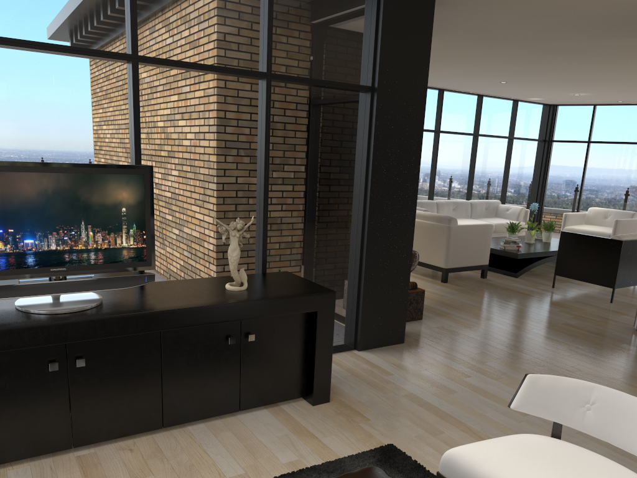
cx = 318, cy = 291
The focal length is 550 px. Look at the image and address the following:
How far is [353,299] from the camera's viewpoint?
445 cm

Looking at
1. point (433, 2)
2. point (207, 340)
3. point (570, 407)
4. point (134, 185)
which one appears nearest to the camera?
point (570, 407)

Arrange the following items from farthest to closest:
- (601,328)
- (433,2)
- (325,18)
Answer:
(601,328)
(433,2)
(325,18)

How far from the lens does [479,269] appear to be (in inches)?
292

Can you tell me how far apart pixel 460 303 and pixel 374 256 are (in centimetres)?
219

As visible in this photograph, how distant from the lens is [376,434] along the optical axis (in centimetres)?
317

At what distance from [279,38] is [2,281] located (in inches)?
89.2

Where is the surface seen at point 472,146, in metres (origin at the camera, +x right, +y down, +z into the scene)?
(2.87, -2.70, 10.24)

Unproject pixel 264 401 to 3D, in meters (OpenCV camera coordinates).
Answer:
(-0.33, 0.67, 3.37)

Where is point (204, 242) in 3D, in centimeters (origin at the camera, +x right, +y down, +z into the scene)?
(-76, -33, 367)

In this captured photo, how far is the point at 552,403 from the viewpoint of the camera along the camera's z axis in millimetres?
2350

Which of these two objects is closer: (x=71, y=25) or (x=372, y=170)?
(x=71, y=25)

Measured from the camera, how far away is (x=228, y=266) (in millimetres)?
3804

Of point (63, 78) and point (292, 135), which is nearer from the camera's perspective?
point (63, 78)

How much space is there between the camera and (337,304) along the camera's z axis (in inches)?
173

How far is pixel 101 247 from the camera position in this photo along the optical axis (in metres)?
2.86

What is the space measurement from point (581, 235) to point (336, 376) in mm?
4371

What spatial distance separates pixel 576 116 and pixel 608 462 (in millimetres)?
10480

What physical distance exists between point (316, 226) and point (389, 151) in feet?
2.65

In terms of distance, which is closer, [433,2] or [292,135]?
[292,135]

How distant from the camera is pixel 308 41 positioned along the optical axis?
373cm

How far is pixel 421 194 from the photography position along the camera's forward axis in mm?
9850

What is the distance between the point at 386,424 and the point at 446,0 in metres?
3.21
